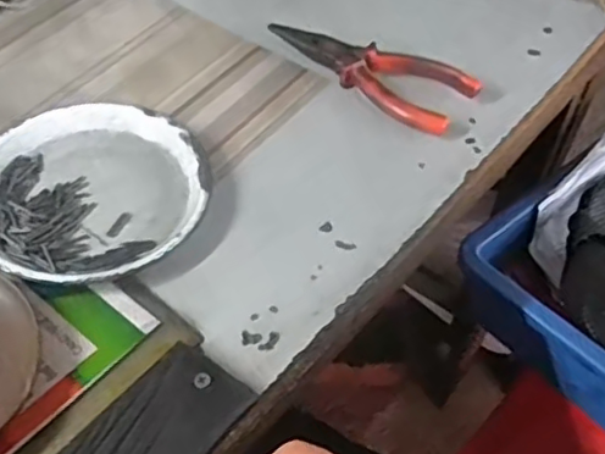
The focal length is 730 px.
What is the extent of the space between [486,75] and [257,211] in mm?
199

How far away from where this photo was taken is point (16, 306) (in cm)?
34.8

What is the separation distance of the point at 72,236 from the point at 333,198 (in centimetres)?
14.9

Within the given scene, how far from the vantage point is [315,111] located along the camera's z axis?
1.551 feet

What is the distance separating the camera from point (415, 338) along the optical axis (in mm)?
1044

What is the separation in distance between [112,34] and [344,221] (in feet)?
0.745

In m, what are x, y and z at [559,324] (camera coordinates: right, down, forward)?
(0.168, 0.065, 0.481)

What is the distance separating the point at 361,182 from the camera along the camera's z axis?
0.437m

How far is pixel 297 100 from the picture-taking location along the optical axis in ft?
1.574

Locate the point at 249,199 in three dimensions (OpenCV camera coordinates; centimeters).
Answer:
(-3.1, -1.5, 42.4)

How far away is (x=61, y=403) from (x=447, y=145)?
10.64 inches

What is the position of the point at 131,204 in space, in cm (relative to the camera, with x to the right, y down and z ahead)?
(-9.7, -1.2, 41.0)

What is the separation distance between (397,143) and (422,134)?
0.017 meters

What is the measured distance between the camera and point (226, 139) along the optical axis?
1.487 ft

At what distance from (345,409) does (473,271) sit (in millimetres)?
558

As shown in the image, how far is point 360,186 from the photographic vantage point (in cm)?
43.6

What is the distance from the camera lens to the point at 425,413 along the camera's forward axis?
3.497ft

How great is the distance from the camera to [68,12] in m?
0.531
